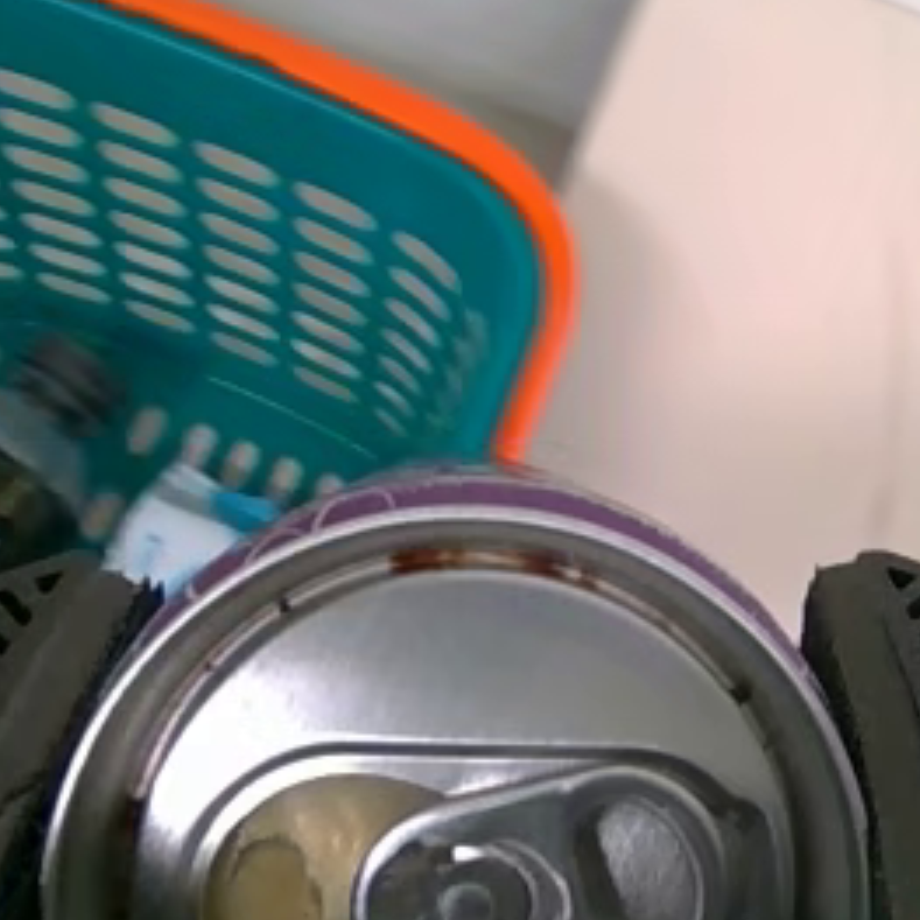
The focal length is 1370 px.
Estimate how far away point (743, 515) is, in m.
0.407
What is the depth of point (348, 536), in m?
0.098
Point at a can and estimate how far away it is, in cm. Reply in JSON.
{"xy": [460, 862], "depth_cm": 9.3}
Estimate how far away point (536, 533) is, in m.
0.099
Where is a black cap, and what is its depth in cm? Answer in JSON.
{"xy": [64, 372], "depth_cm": 47.5}
